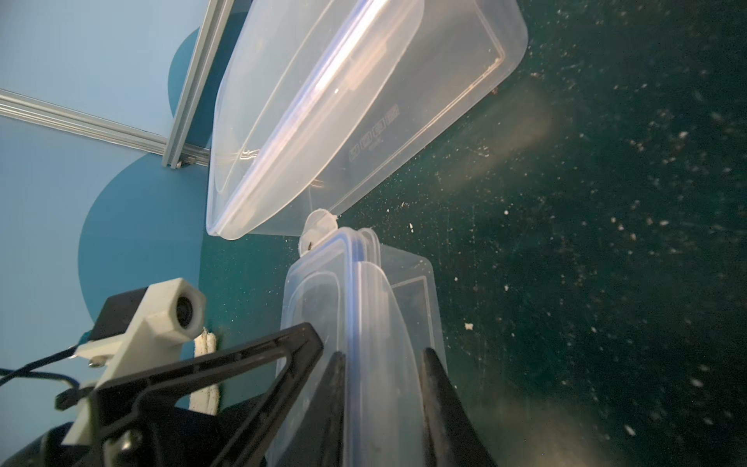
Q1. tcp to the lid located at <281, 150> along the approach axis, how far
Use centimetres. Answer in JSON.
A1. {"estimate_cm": 6.7}

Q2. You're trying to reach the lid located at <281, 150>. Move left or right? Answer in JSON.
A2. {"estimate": "left"}

